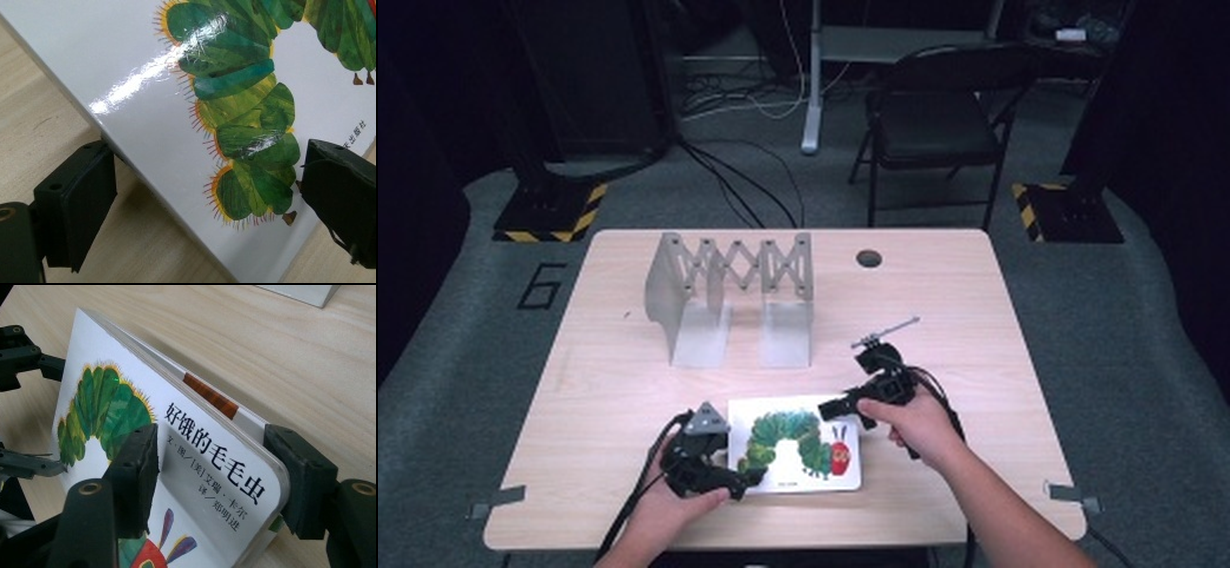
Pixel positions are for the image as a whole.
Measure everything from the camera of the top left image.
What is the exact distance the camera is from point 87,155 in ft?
0.255

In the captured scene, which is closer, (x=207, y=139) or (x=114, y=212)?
(x=207, y=139)

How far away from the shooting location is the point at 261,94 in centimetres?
9.2

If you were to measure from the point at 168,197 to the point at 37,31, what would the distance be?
0.058 metres

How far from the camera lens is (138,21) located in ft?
0.256

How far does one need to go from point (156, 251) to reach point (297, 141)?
0.072m

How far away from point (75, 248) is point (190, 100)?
0.053 meters

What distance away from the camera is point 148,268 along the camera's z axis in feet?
0.343

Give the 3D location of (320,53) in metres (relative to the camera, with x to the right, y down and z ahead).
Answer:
(0.056, -0.037, 0.107)

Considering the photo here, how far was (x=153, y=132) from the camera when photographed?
76 mm

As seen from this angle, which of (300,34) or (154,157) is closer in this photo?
(154,157)

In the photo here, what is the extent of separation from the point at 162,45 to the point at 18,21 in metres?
0.039

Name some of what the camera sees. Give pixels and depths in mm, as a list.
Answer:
- book (174, 88): 79 mm

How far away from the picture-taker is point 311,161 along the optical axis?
87mm

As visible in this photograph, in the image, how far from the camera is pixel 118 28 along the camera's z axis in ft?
0.248

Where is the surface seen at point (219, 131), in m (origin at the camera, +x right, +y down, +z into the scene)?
(0.010, -0.003, 0.084)

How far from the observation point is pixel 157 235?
110 mm

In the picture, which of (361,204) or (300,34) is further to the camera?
(300,34)
